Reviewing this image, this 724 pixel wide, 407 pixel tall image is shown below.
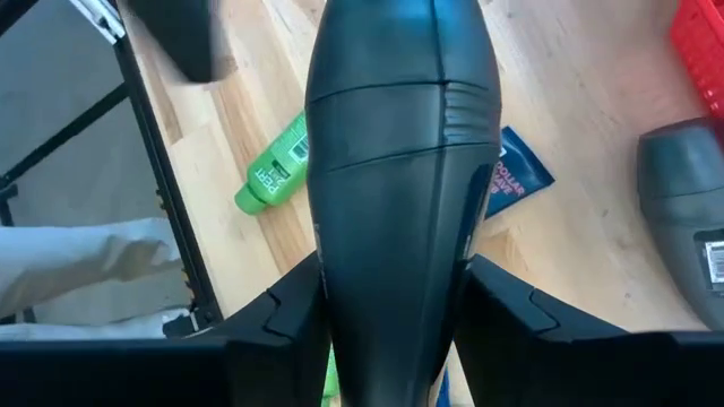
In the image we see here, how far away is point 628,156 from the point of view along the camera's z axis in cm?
21.5

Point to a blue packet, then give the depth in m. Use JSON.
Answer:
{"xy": [520, 171], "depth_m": 0.228}

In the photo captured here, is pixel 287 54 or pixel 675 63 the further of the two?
pixel 287 54

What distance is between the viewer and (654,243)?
208 millimetres

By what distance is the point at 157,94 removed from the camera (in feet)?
1.11

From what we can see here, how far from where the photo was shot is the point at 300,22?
29.2 centimetres

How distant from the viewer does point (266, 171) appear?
0.864ft

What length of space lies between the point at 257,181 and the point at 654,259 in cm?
25.4

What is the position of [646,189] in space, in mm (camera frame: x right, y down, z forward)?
(146, -7, 187)

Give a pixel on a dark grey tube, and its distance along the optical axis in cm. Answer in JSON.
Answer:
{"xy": [395, 123], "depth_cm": 7.0}

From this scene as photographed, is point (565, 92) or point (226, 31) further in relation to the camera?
point (226, 31)

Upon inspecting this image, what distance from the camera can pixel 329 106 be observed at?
0.249 feet

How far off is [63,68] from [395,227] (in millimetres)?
2061

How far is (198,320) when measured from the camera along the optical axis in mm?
292

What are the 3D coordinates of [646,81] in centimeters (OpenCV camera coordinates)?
(16.8, -7.1, 21.4)

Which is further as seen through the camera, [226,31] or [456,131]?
[226,31]

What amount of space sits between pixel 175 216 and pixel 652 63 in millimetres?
362

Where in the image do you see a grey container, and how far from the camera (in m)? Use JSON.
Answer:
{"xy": [684, 215], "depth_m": 0.173}

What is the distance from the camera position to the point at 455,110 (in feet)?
0.22

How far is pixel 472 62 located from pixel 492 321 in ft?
0.16
